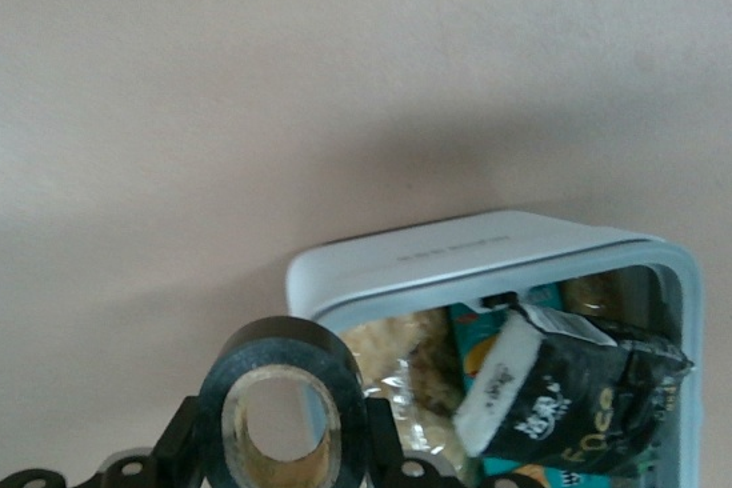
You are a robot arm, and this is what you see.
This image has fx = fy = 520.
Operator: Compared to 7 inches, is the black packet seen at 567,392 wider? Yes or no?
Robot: No.
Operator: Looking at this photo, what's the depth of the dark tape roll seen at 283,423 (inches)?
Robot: 12.0 inches.
